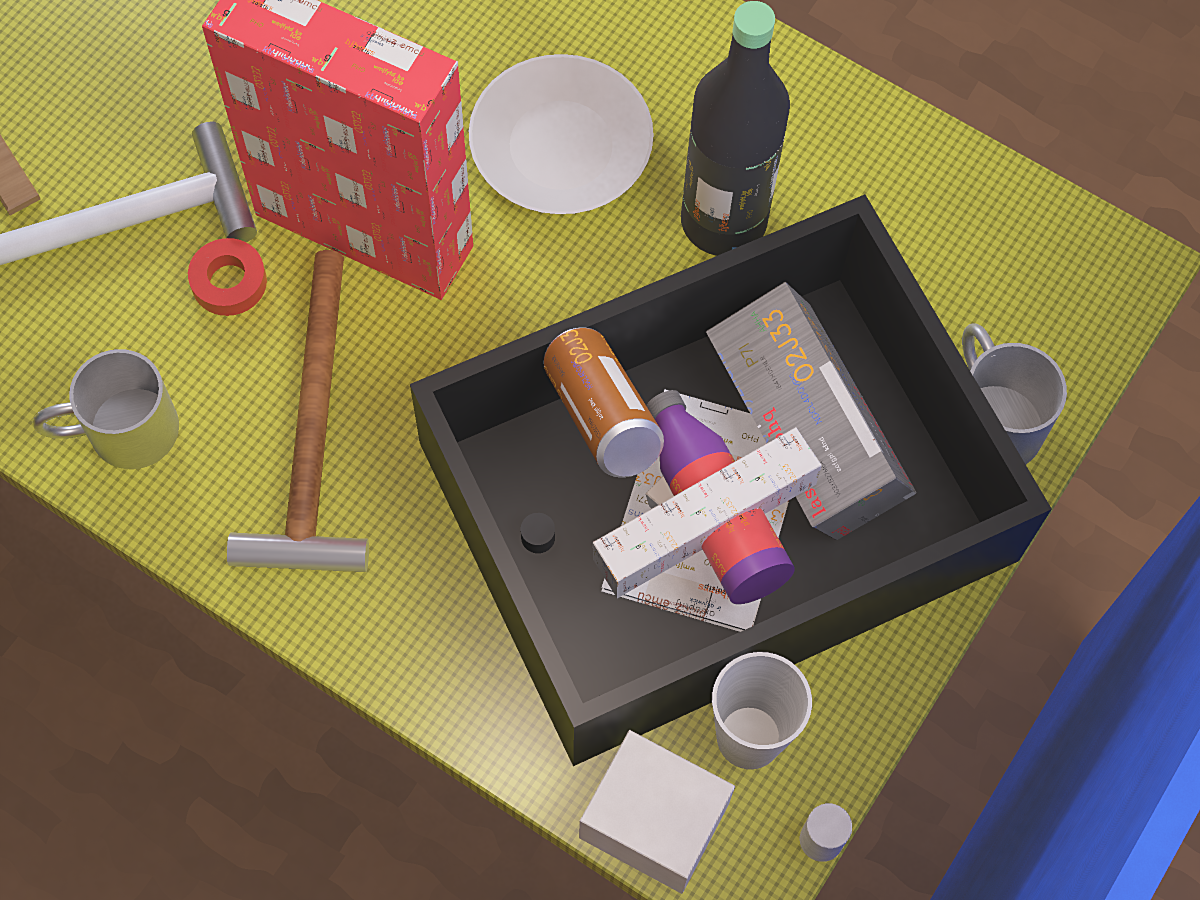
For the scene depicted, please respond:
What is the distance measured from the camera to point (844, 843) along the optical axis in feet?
4.949

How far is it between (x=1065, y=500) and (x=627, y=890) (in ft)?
4.256

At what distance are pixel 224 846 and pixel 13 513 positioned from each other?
0.530m

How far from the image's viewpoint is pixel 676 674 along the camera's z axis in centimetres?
148.4

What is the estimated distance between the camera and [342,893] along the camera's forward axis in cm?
247.0

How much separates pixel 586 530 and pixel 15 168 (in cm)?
59.4

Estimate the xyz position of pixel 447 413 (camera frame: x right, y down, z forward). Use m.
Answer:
(-0.121, -0.029, 1.616)

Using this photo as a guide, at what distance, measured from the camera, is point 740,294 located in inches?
65.79

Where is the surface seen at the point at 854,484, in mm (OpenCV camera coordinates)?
(198, 27, 1577)

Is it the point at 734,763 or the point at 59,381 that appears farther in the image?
the point at 59,381

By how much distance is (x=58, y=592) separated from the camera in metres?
2.609

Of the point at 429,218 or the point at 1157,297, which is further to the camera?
the point at 1157,297

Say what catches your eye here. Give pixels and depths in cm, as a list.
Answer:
- mug [117, 410]: 168.2 cm
- hammer [308, 450]: 164.9 cm

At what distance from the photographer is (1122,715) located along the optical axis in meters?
1.547

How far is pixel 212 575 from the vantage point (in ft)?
5.359

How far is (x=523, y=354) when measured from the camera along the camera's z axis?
1.582 m

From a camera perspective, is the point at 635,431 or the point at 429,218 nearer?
the point at 635,431

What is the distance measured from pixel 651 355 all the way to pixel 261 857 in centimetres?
107.6
